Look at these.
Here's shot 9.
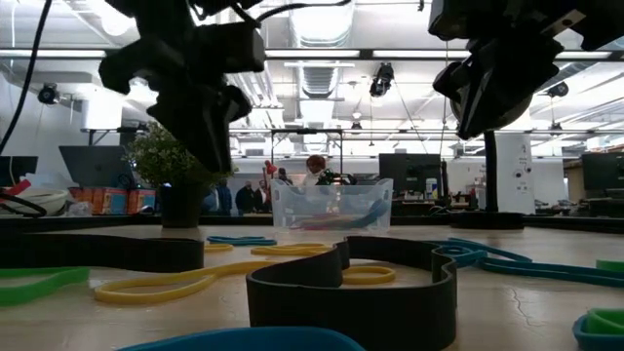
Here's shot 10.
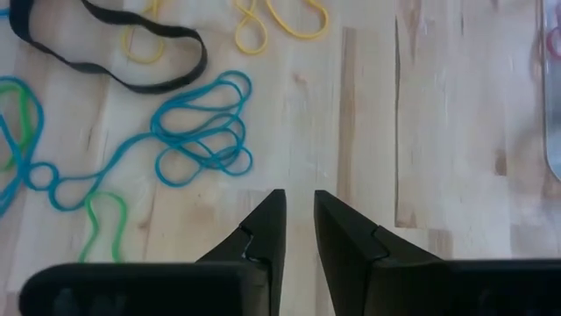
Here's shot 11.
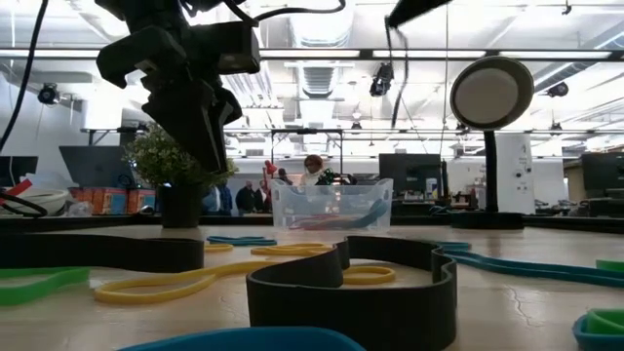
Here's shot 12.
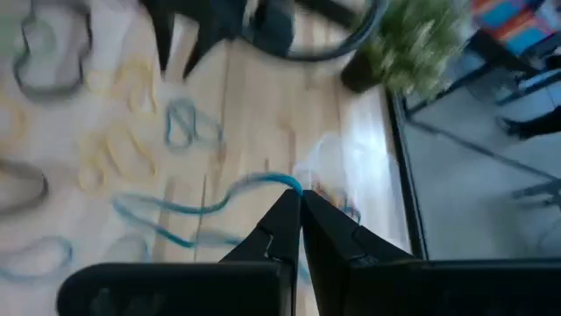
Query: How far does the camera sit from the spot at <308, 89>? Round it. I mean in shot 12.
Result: 20 inches
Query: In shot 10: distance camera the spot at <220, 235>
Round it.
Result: 8 inches
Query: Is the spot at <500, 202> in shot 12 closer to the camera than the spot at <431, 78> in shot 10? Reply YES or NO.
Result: NO
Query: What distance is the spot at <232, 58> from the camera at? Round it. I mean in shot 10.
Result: 9 inches
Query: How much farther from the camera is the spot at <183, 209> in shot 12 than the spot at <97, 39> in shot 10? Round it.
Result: 4 inches
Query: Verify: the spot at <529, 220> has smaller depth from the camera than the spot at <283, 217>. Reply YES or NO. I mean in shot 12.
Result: NO
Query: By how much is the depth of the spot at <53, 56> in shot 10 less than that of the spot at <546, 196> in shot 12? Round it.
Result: 95 inches
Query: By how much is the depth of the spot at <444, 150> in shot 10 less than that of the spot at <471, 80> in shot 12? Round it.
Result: 50 inches
